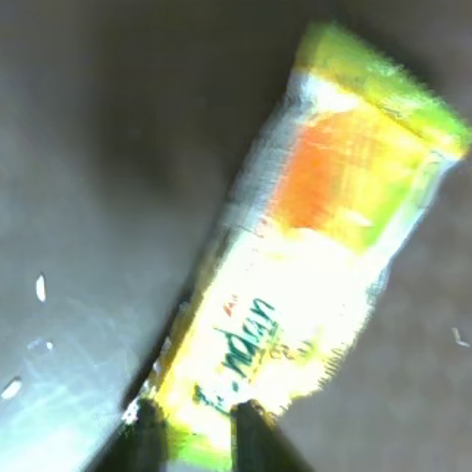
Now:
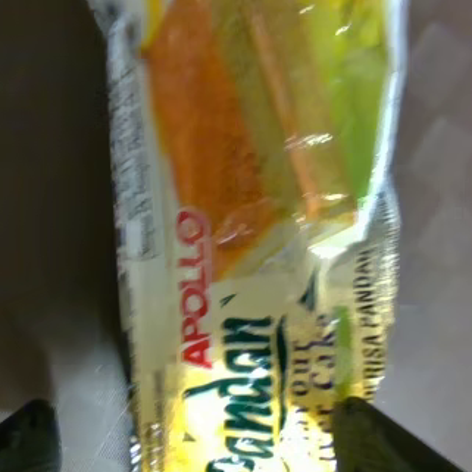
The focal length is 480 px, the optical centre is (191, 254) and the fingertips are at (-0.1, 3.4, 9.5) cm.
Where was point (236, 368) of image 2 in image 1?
[244, 329]
